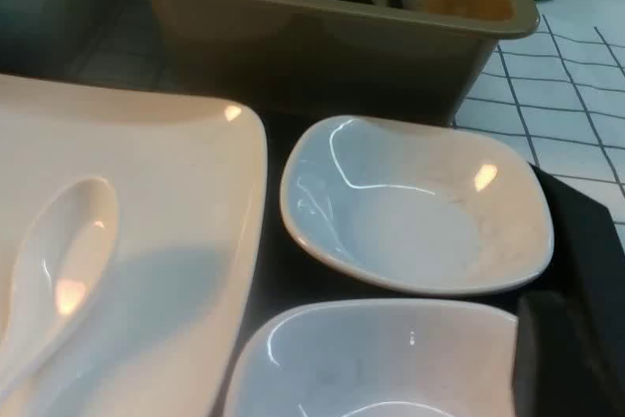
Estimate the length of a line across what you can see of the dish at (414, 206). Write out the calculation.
Real size ≈ 12.6 cm
Opposite edges: (280, 190), (552, 227)
Size in the image = sqrt((552 - 280)^2 + (227 - 190)^2) = 275 px
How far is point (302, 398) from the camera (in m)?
0.262
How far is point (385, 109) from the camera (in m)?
0.433
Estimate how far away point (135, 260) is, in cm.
31.2
